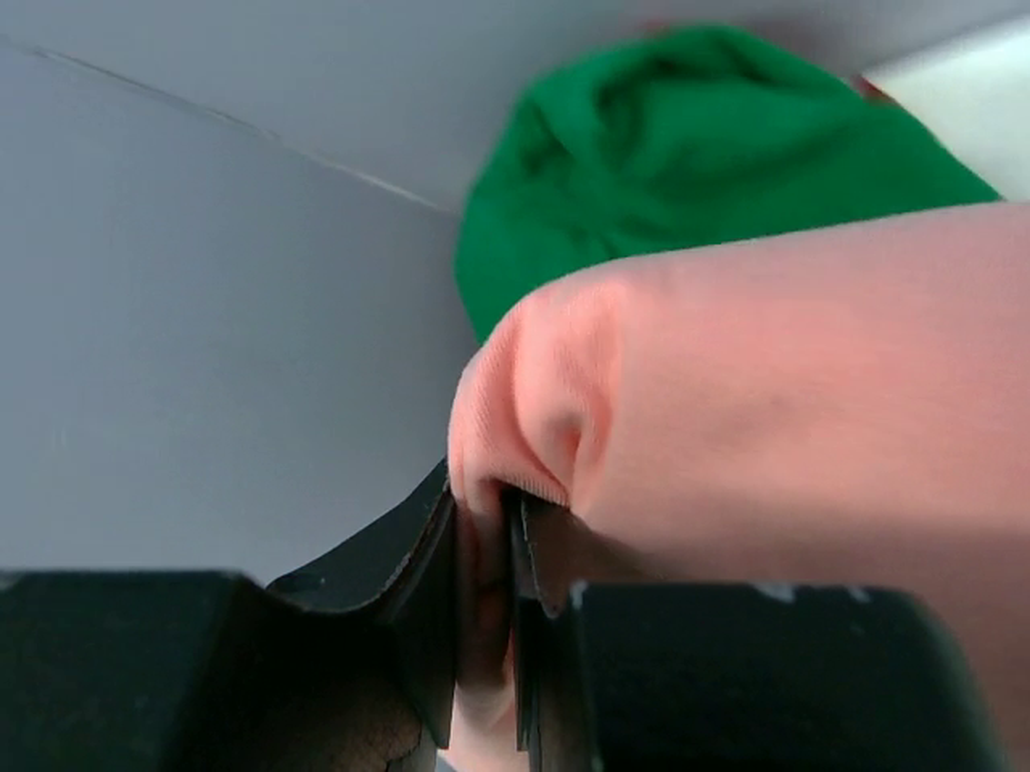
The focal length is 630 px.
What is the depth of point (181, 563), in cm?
29.5
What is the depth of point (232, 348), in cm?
32.0
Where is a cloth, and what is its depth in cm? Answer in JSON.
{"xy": [696, 135], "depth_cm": 19.8}
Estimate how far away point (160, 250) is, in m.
0.30
